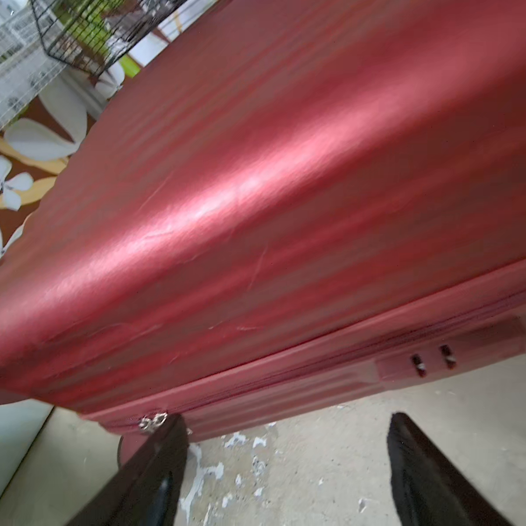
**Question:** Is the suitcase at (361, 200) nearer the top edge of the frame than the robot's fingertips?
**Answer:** Yes.

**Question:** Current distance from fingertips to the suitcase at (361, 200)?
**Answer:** 77 millimetres.

